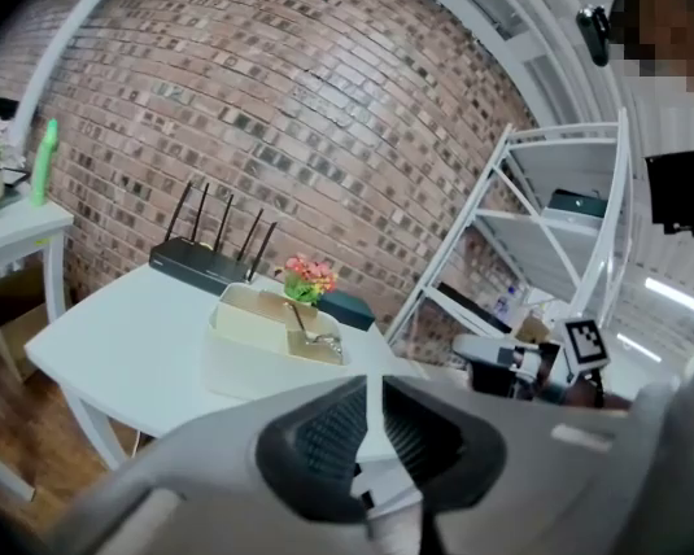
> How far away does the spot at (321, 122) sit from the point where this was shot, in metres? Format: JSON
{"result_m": 0.574}
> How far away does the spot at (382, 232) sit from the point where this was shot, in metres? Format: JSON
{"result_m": 0.761}
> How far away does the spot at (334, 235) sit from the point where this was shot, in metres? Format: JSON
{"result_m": 0.722}
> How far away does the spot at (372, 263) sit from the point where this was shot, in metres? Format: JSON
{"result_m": 0.800}
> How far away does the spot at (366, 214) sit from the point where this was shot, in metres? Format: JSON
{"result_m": 0.723}
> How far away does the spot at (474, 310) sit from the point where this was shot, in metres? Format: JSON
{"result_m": 0.667}
